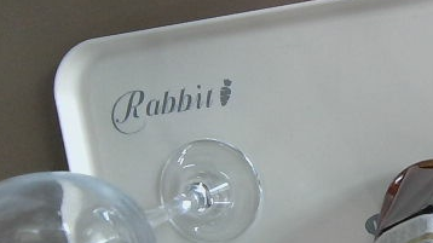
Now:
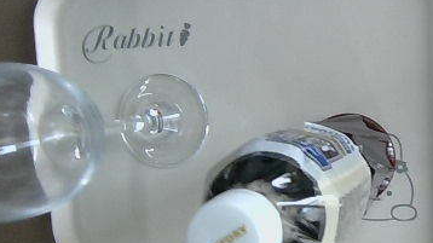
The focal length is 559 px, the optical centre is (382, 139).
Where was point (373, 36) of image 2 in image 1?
out of view
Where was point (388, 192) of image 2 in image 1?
out of view
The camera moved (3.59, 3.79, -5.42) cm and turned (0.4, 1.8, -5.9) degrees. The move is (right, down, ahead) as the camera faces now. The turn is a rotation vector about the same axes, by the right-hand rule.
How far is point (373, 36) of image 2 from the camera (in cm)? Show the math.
Same point in image 1: out of view, so can't triangulate
Depth by eye ~ 38.2 cm
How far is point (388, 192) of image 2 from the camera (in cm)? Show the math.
Same point in image 1: out of view, so can't triangulate
Depth by eye ~ 39.1 cm
